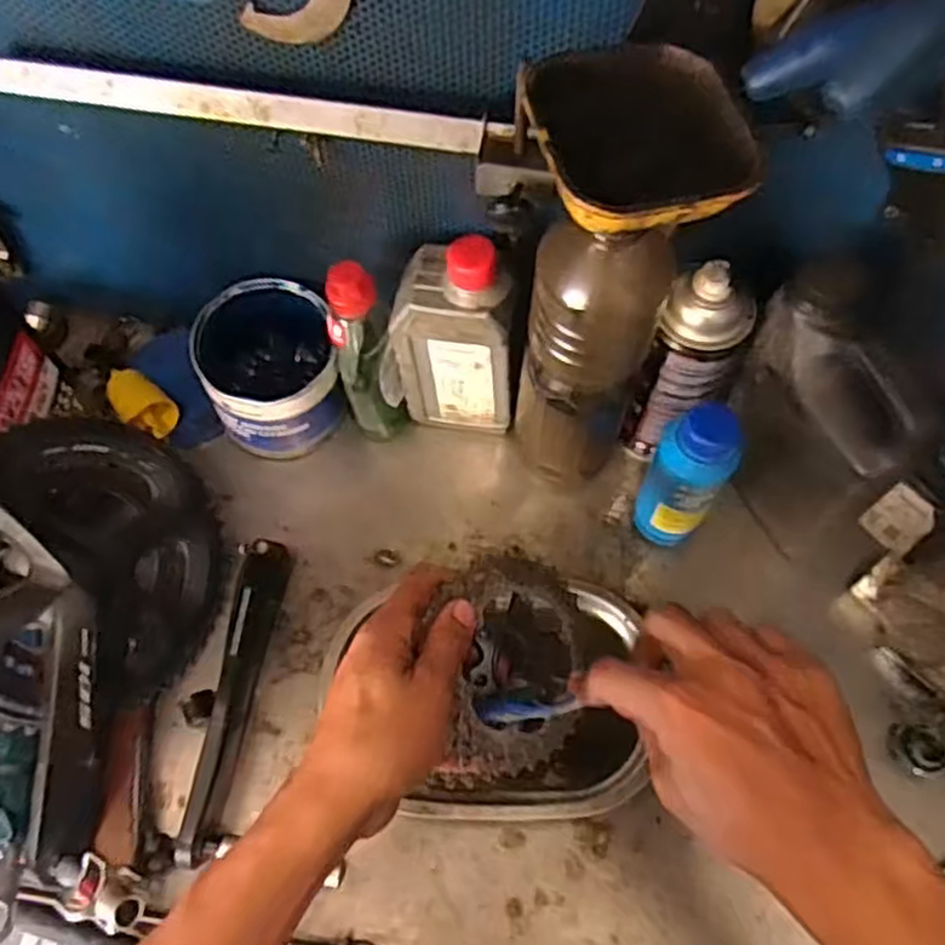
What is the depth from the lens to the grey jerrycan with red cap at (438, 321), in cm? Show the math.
Opposite edges: (469, 233), (469, 430)
Physical size across the line of sight: about 13.5 cm
Size in the image = 430 - 233 = 197 px
Focal length: about 840 px
Depth = focal length * physical size / size in the image = 840 * 13.5 / 197 = 57.6 cm
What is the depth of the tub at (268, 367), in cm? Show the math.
Opposite edges: (266, 277), (268, 459)
Physical size across the line of sight: about 13.7 cm
Size in the image = sqrt((268 - 266)^2 + (459 - 277)^2) = 182 px
Depth = focal length * physical size / size in the image = 840 * 13.7 / 182 = 63.2 cm
